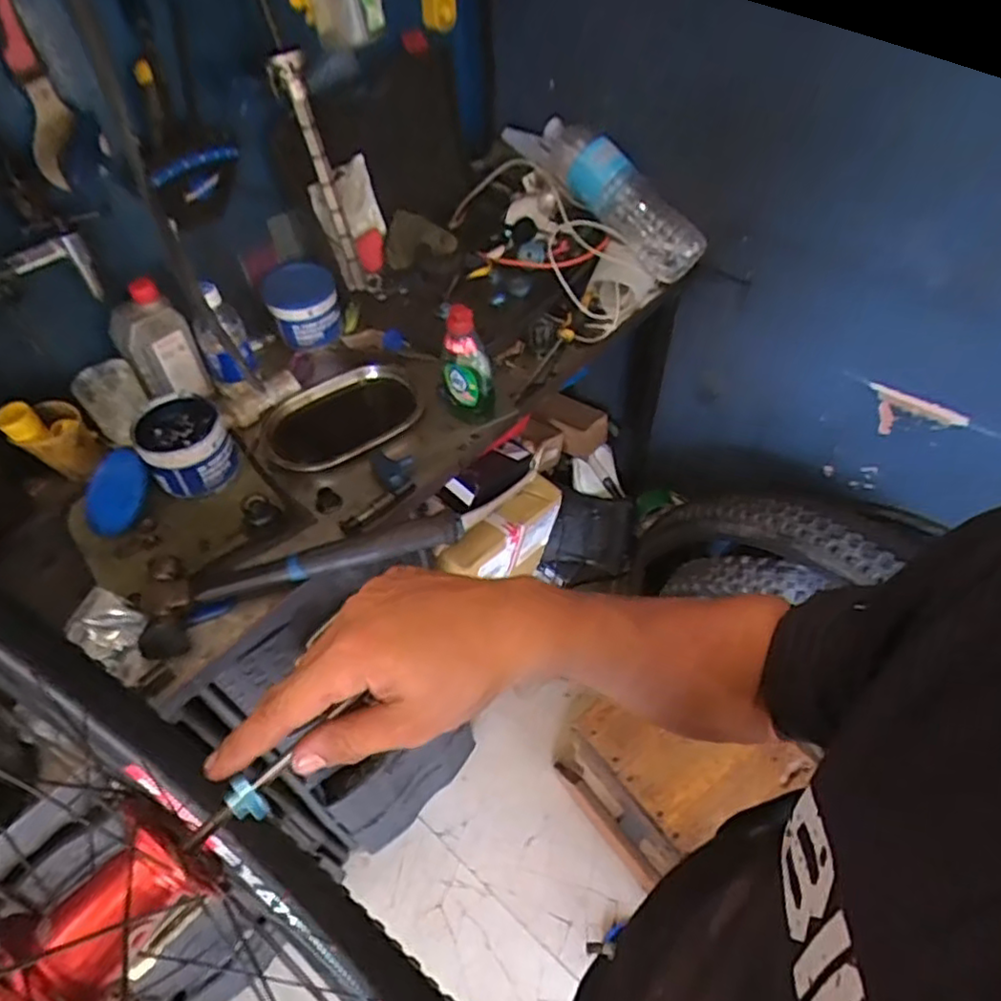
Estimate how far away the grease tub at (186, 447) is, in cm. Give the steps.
Edges: (133, 447), (237, 447)
Actual span: about 12.6 cm
Apparent span = 237 - 133 = 104 px
Focal length: about 660 px
Depth = focal length * actual span / apparent span = 660 * 12.6 / 104 = 80.0 cm
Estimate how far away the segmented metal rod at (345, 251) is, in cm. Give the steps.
Edges: (281, 51), (351, 292)
Actual span: about 33.1 cm
Apparent span = sqrt((351 - 281)^2 + (292 - 51)^2) = 251 px
Depth = focal length * actual span / apparent span = 660 * 33.1 / 251 = 87.0 cm
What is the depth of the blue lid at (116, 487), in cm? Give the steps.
Edges: (129, 448), (103, 537)
Actual span: about 11.0 cm
Apparent span = sqrt((129 - 103)^2 + (537 - 448)^2) = 93 px
Depth = focal length * actual span / apparent span = 660 * 11.0 / 93 = 78.1 cm
